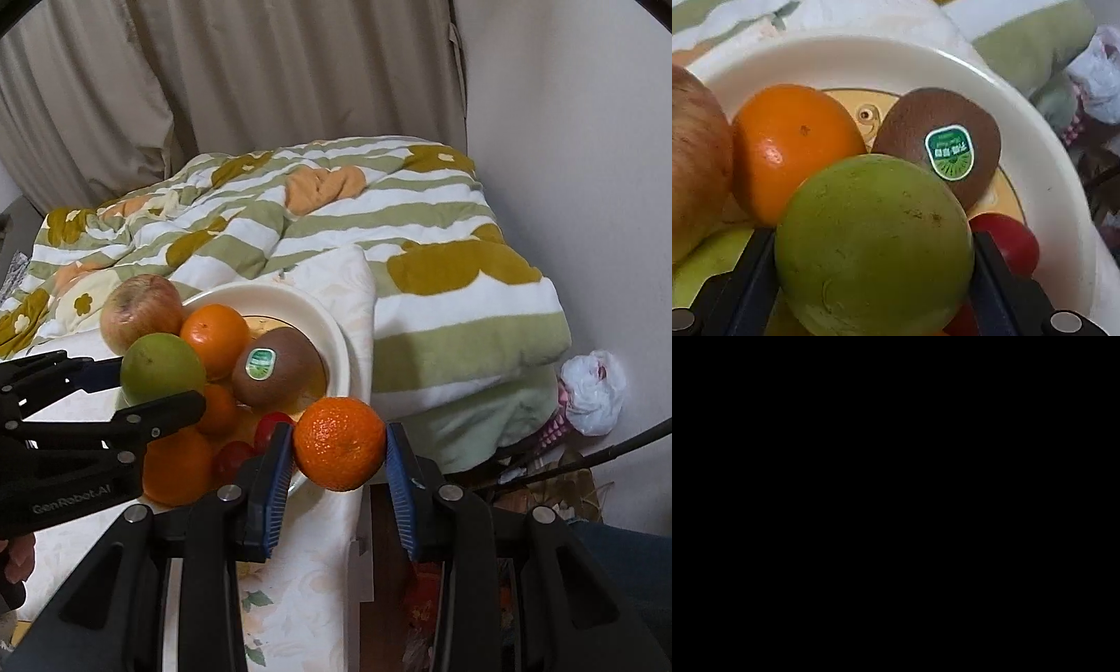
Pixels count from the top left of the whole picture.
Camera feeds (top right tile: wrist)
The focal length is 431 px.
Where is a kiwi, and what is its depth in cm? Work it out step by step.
Position in the image: (941, 144)
Edges: (891, 106), (995, 172)
Span in the image = √((995 - 891)² + (172 - 106)²) = 123 px
True span ≈ 5.0 cm
Depth = focal length × true span / span in the image = 431 × 5.0 / 123 = 17.5 cm
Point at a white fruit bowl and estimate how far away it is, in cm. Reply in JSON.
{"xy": [1059, 161], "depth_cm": 17.7}
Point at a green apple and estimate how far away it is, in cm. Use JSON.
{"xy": [874, 254], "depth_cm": 8.6}
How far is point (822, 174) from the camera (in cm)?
10.2
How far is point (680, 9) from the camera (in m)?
0.505
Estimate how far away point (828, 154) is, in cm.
15.6
